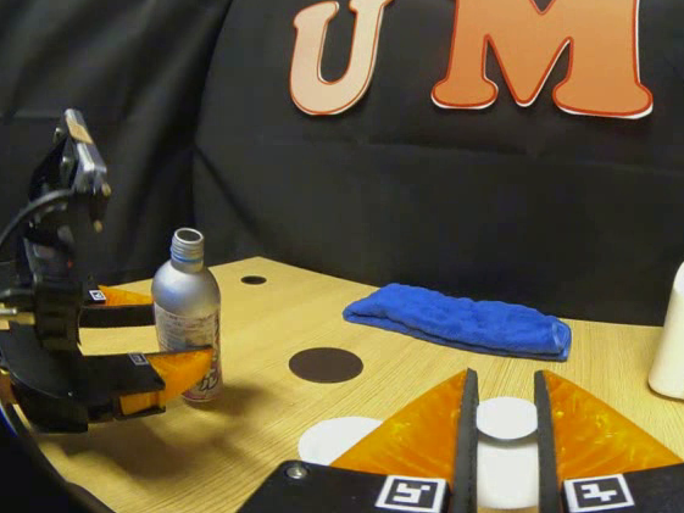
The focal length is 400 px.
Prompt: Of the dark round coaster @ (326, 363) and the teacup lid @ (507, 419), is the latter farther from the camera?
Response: No

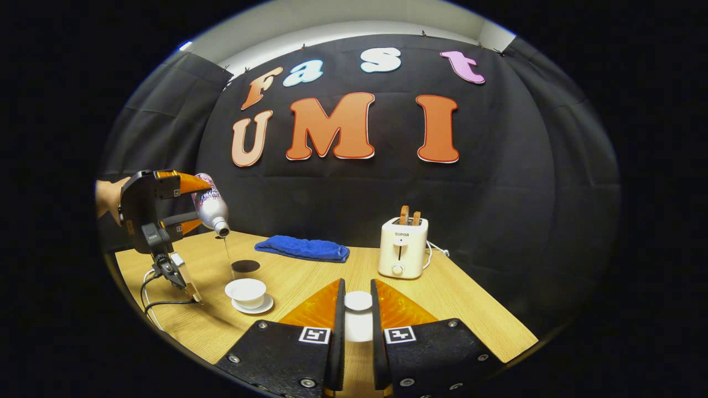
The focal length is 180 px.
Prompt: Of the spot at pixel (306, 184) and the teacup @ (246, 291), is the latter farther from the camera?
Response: No

